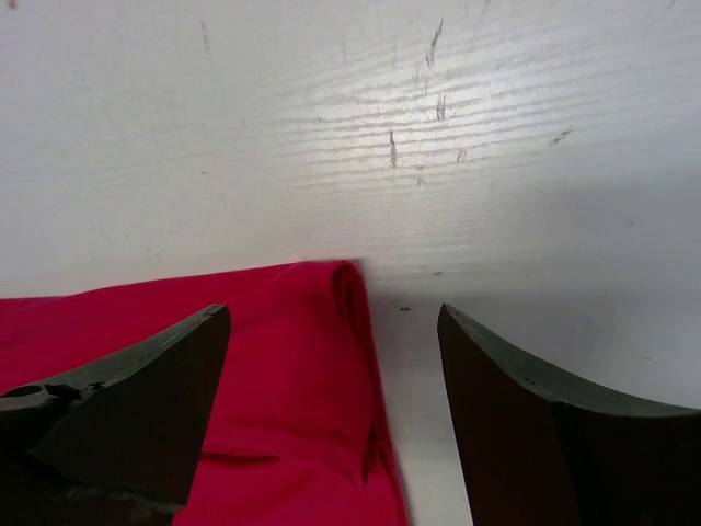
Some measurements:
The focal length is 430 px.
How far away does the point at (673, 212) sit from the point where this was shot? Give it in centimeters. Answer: 14.9
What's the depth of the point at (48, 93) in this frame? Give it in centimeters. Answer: 23.6
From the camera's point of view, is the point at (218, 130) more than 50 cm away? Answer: no
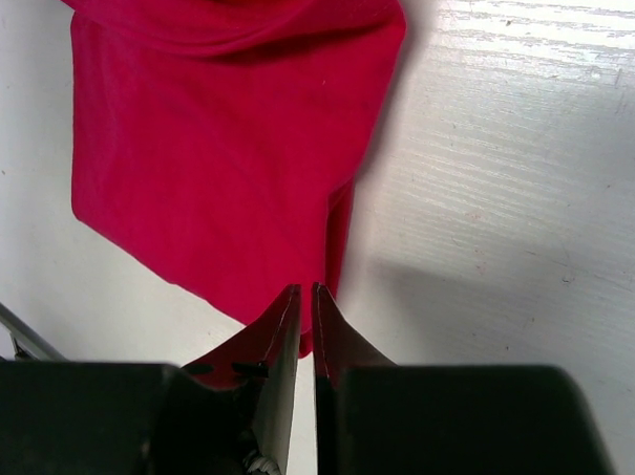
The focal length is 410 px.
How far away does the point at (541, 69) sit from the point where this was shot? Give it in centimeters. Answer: 13.4
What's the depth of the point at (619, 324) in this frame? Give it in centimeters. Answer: 14.2
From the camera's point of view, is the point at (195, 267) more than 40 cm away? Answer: no
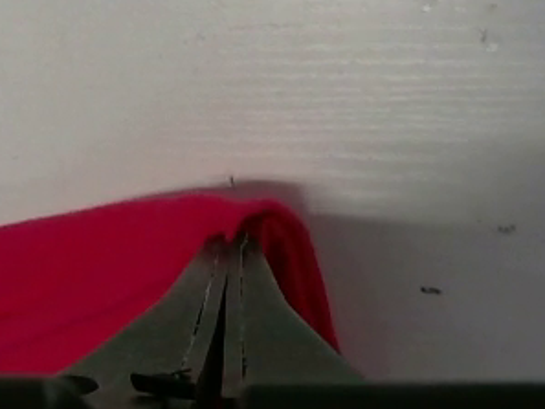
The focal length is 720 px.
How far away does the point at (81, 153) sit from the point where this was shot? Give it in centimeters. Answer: 18.1
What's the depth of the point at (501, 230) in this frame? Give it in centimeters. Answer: 14.9
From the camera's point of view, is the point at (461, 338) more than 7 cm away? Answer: yes
